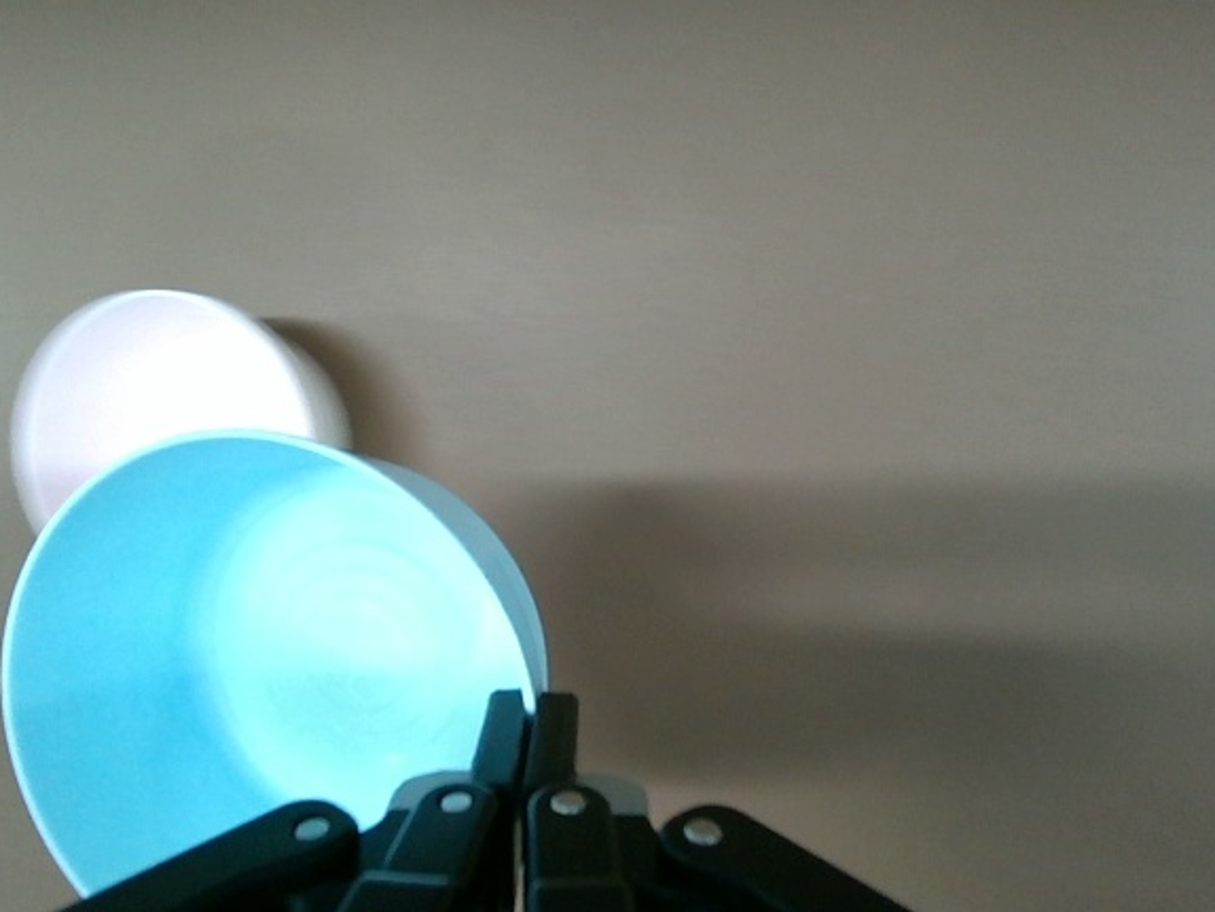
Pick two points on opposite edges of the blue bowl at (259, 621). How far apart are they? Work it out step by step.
Physical size ≈ 10.1 cm
Edge pixels: (3, 698), (520, 572)
Size in pixels = √((520 − 3)² + (698 − 572)²) = 532 px
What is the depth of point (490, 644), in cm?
18.2
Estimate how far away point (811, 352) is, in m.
0.30
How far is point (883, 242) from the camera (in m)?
0.30
